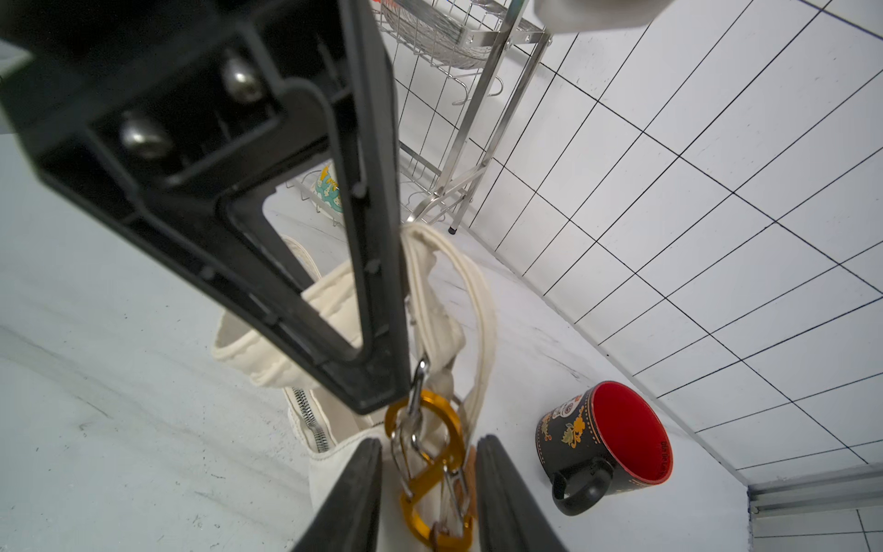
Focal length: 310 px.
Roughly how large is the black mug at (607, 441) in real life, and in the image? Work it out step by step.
Physical size ≈ 14.6 cm
Edge pixels: (542, 465), (660, 422)
Size in pixels = √((660 − 542)² + (465 − 422)²) = 126 px
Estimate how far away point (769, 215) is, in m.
0.382
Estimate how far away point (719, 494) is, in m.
0.471
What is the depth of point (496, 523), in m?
0.071
